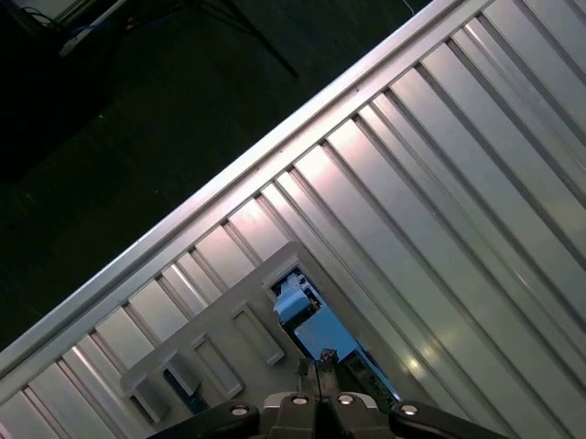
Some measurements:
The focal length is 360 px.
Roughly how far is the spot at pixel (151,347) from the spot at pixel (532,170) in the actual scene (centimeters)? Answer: 39.5 cm.
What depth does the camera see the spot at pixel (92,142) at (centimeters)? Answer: 114.4 cm.
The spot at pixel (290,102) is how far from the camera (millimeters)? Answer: 1166 mm.
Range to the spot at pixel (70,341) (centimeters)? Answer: 32.9 cm.
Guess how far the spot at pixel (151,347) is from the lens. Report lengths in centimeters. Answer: 33.0 cm.
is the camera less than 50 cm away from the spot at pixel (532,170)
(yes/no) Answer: Yes.
